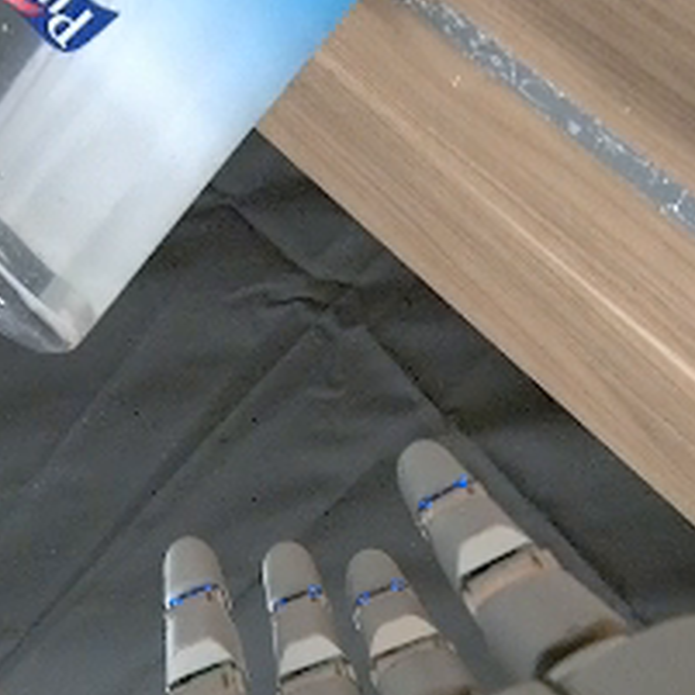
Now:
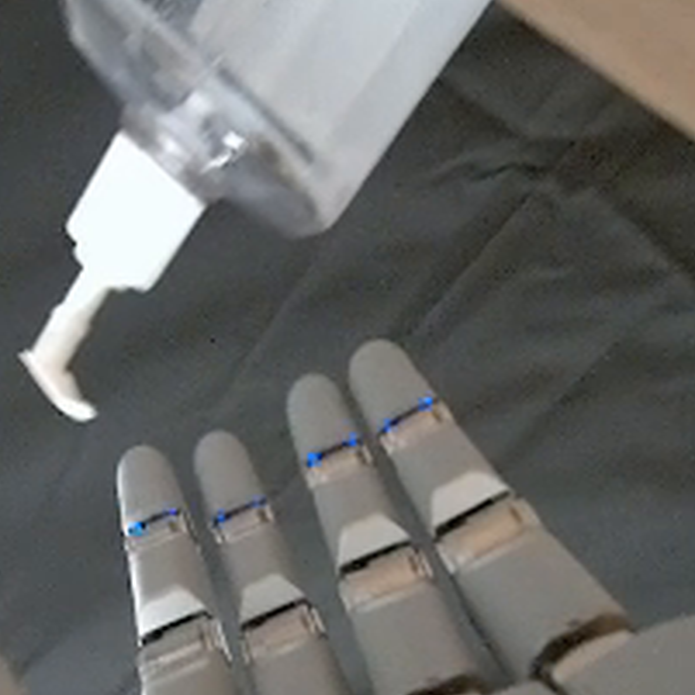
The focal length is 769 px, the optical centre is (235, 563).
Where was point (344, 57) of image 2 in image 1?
[72, 218]
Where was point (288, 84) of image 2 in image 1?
[23, 233]
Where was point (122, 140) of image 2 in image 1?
out of view
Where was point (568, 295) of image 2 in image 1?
[343, 413]
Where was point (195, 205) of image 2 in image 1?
out of view
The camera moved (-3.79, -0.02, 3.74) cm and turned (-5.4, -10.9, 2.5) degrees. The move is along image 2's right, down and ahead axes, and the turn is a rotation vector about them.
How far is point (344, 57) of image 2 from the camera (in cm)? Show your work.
In image 1: (72, 218)
Lens distortion: small, but non-square pixels can throw off triangulation
Depth by eye ≈ 19.6 cm
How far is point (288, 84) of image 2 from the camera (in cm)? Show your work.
In image 1: (23, 233)
Lens distortion: small, but non-square pixels can throw off triangulation
Depth by eye ≈ 19.7 cm
